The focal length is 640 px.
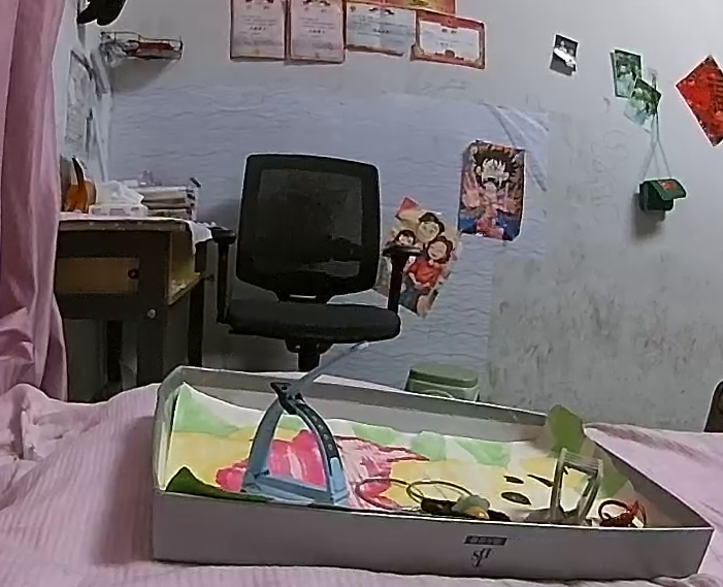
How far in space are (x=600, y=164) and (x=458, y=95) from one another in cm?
64.0

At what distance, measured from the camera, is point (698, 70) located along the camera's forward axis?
2512 millimetres

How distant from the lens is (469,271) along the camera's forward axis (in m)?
2.397

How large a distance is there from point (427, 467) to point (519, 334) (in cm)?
206.7

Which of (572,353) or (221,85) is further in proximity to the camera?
(572,353)

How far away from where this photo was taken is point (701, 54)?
2.509m

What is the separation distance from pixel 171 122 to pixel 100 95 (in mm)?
289

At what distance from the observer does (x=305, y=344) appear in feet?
6.011

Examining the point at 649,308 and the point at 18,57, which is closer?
the point at 18,57

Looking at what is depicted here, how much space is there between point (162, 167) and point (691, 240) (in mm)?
2180

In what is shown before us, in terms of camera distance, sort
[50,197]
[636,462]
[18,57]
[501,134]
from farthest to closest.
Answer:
[501,134], [50,197], [18,57], [636,462]

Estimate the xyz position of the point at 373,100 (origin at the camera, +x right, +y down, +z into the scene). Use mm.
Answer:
(64, -723, 2299)

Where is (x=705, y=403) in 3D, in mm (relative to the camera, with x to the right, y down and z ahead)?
(1615, 406, 2618)

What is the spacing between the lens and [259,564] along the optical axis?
0.895 ft

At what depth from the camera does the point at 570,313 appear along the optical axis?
247.4 cm

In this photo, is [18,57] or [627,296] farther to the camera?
[627,296]

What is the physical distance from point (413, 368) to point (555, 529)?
1.862 meters

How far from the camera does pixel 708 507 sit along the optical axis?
1.595ft

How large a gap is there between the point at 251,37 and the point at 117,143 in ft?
2.055

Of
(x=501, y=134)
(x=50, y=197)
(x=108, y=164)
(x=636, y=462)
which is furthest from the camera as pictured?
(x=501, y=134)

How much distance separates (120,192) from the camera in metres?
1.695

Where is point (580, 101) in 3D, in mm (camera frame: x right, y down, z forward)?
(901, -817, 2427)

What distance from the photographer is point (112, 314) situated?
1.076m
